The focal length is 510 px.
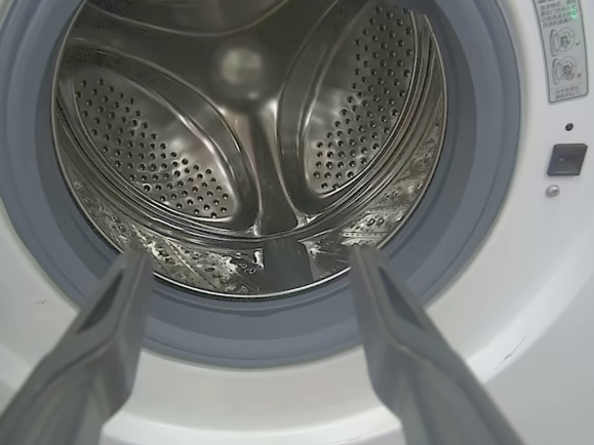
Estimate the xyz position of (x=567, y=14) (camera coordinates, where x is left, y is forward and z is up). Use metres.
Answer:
(-0.160, 0.311, 0.123)

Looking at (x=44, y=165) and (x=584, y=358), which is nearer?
(x=44, y=165)

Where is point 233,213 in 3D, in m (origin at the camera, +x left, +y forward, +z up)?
(0.099, 0.772, 0.012)

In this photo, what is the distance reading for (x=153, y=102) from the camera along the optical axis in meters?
0.683

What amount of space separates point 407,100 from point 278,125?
0.187 m

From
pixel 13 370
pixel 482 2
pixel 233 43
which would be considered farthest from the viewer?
pixel 233 43

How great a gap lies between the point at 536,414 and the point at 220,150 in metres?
0.499

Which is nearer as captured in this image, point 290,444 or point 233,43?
point 290,444

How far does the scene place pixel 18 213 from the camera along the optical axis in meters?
0.326

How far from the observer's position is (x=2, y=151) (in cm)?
30.7

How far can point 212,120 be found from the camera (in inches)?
27.45

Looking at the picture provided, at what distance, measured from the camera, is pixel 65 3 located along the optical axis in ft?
0.907

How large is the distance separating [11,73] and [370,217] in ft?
1.714

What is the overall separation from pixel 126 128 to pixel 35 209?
0.402 metres

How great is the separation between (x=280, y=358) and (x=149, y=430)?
0.421ft

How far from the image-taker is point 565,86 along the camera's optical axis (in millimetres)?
331

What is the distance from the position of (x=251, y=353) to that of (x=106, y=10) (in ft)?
1.527

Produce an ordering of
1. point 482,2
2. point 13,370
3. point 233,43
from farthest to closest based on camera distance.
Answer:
point 233,43 → point 13,370 → point 482,2

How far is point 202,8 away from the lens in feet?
2.060

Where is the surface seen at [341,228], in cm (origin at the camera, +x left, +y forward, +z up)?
(-6.3, 75.3, -0.9)

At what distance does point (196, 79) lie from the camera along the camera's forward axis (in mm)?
670

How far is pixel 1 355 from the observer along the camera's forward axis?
0.368 meters

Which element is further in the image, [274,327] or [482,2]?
[274,327]
